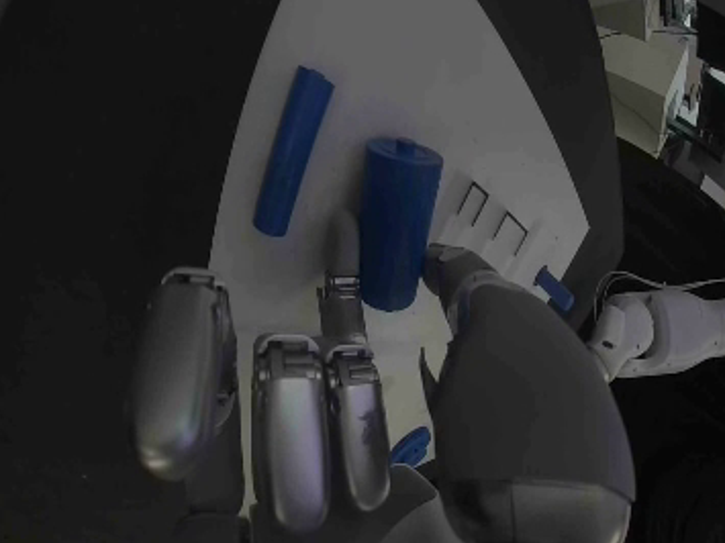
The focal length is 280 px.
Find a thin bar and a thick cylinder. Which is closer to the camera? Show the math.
Thin bar: pixel (291, 150), depth: about 8.4 cm
Thick cylinder: pixel (395, 219), depth: about 10.7 cm
Comparison: 8.4 < 10.7
Answer: thin bar
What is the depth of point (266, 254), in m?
0.114
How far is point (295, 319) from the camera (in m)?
0.140
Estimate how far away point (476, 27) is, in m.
0.108
